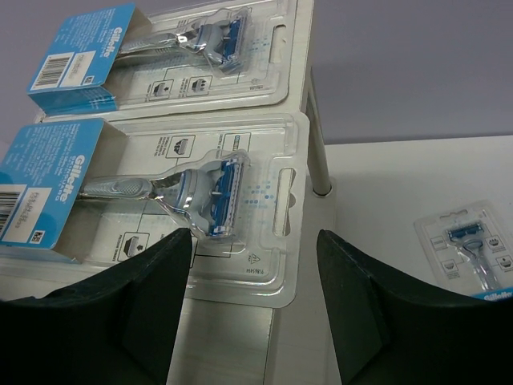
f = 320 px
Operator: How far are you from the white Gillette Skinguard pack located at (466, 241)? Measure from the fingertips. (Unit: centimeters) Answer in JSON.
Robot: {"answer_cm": 40.4}
